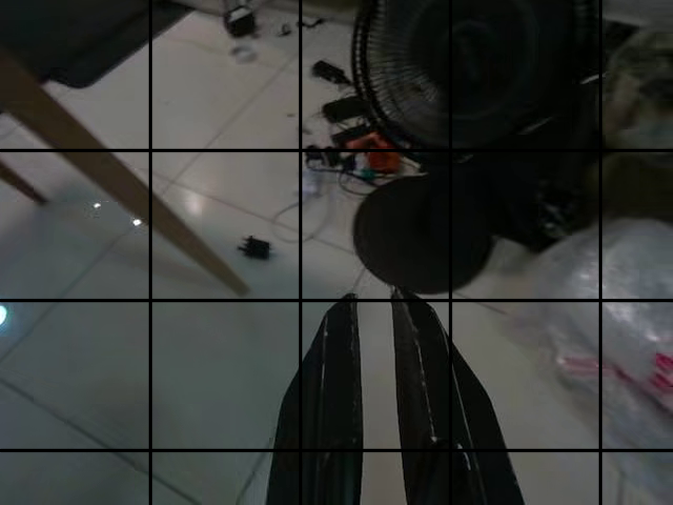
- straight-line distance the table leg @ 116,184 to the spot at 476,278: 716 mm
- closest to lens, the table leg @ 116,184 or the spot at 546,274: The table leg @ 116,184
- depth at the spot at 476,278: 938 mm
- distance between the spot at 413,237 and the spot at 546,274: 286 mm
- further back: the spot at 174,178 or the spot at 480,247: The spot at 174,178
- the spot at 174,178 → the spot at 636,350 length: 1051 mm
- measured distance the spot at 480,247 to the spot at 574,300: 275 mm
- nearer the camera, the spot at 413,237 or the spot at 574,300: The spot at 574,300
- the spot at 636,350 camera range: 646 mm
